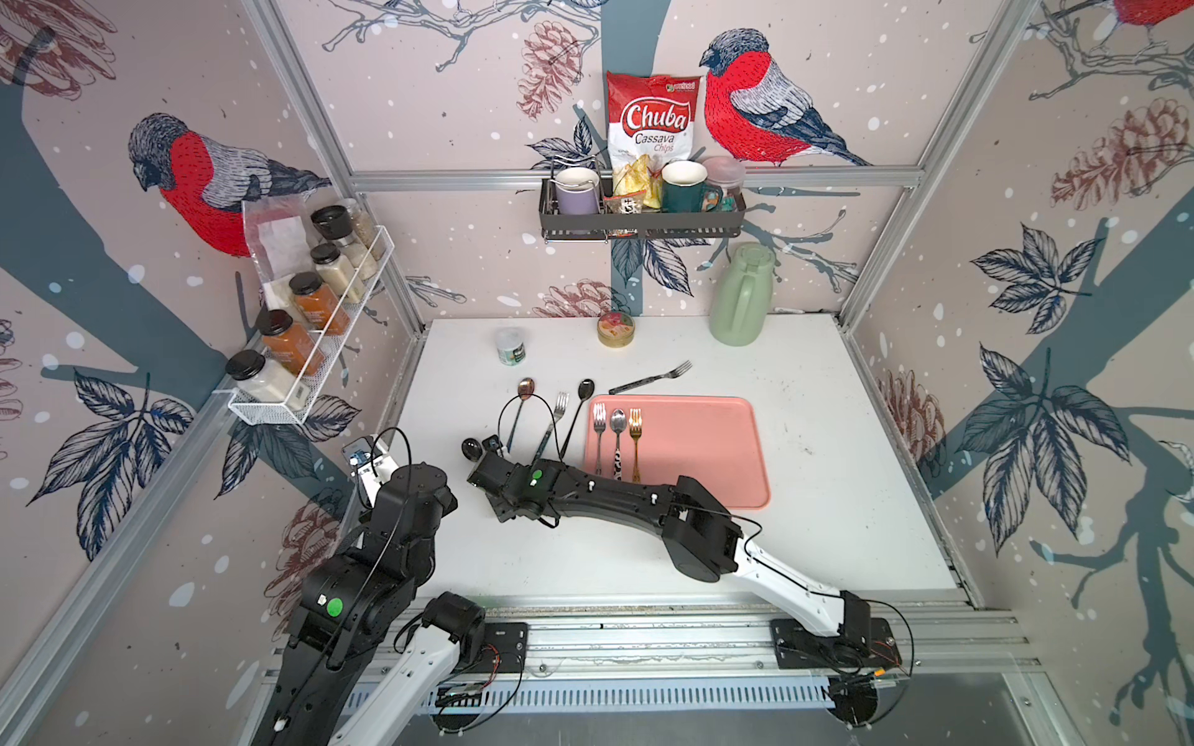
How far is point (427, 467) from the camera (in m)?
0.505
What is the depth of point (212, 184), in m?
0.651
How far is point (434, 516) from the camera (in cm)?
48.0
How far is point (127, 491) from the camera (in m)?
0.529
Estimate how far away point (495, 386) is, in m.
1.102
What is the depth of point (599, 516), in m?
0.644
